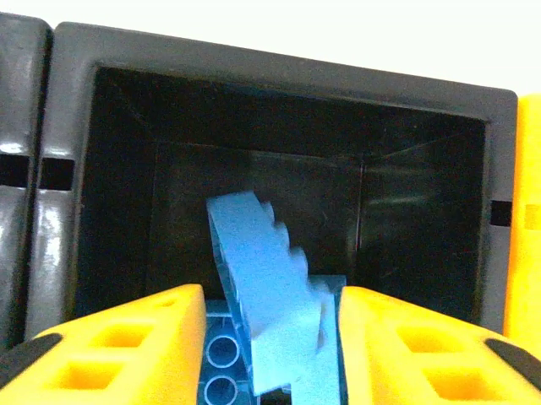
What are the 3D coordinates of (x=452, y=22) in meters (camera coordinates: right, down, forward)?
(0.099, -0.097, 0.177)

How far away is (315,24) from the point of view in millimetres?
165

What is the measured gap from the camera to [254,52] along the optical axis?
0.081 metres

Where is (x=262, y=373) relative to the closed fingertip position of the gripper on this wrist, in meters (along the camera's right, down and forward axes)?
(-0.003, 0.021, 0.002)

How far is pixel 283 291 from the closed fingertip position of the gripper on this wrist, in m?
0.007

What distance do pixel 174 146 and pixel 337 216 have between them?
0.083m

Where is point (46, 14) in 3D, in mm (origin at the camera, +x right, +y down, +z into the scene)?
(-99, -82, 145)

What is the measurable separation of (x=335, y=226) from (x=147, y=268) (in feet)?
0.291

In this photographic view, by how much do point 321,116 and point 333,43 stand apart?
0.292 feet

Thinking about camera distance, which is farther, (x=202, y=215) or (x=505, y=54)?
(x=505, y=54)

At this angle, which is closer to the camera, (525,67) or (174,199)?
(174,199)

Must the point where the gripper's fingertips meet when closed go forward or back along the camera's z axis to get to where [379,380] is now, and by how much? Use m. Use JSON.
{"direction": "back", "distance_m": 0.030}

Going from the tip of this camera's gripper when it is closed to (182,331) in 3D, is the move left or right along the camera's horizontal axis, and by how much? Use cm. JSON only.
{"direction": "left", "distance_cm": 2.1}

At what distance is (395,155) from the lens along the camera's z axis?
0.445 ft

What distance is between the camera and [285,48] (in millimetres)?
162

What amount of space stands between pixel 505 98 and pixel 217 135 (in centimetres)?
9.5

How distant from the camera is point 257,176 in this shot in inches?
6.09

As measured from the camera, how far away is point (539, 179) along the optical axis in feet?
0.296

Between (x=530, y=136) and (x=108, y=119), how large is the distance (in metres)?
0.113

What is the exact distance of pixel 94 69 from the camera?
0.074 metres

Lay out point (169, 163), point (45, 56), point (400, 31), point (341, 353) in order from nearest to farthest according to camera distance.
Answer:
point (45, 56) < point (341, 353) < point (169, 163) < point (400, 31)

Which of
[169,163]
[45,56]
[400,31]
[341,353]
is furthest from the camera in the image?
[400,31]

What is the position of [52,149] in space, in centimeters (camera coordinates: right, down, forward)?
(-4.7, -1.1, 7.2)

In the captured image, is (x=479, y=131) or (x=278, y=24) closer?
(x=479, y=131)

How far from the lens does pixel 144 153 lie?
4.87 inches

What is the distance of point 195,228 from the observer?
15.0 centimetres
